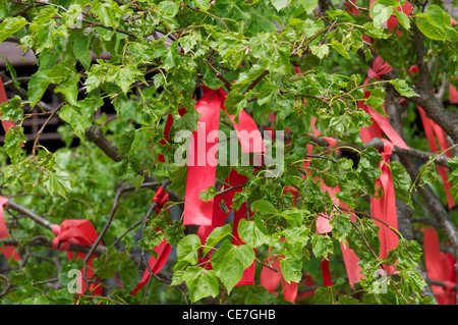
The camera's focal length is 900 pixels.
Pick the nearer of pixel x=357, y=181 and the green leaf at pixel x=232, y=263.
=> green leaf at pixel x=232, y=263
Please tell me the depth of the red ribbon at pixel x=386, y=205 as seen from the camera. [meters]
=> 1.56
Distance of pixel x=301, y=121 from camera < 0.7 m? True or false?
=> False.
What's the camera's distance to pixel x=367, y=234, in meters?
=> 1.38
Checking: how far is pixel x=277, y=79 from my camera right now, in meters?
=> 1.25
dist the green leaf at pixel x=232, y=263 to the red ribbon at pixel x=386, y=205, in meters?
=> 0.45
